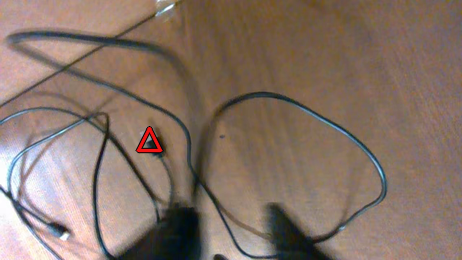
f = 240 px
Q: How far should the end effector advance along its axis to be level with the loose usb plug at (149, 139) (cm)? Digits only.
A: 15.8
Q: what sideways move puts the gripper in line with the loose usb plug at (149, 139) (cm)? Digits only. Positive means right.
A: -9.0
